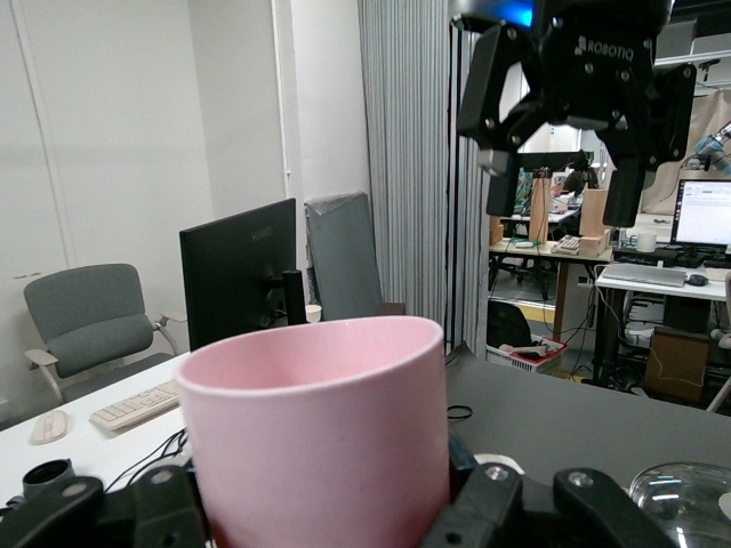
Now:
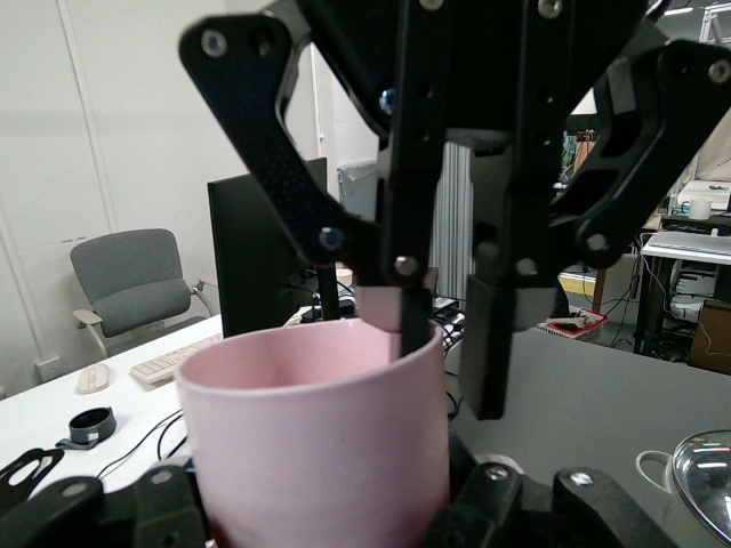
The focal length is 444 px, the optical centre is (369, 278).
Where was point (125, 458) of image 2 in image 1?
hidden
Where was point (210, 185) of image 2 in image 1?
[182, 233]
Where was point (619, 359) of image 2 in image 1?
[579, 391]
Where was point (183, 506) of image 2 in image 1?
on the gripper
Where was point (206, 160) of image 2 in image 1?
[170, 194]
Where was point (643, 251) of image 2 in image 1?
[597, 282]
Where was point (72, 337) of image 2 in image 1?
[23, 379]
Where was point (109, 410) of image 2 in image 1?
[67, 462]
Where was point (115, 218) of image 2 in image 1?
[74, 253]
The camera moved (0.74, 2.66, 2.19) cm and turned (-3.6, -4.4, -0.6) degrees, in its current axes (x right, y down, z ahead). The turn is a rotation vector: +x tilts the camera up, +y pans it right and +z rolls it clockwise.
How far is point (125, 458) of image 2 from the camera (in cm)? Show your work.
Same point in image 1: hidden, so can't triangulate
Depth by eye ≈ 77.4 cm
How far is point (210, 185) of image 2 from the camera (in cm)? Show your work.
Same point in image 1: (182, 233)
Lens distortion: small
Corrected for the turn = (182, 233) rotated by (3.6, 4.4, 0.6) degrees = (220, 205)
Disparity in y = 205 - 185 = 20 px
Pixels from centre = 205 - 278 = -73 px
Depth = (focal length * move down - pixels from centre * move ahead) / disparity = (444 * 2.66 - (-73) * 2.19) / 20 = (1181.04 - (-159.87)) / 20 = 1340.91 / 20 = 67.0 cm
